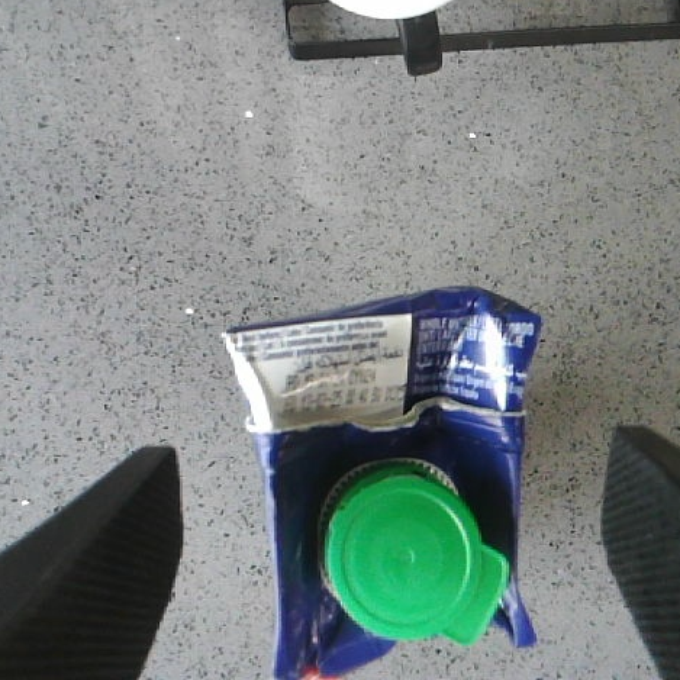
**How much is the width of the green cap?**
3.7 centimetres

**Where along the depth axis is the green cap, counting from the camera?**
14.5 centimetres

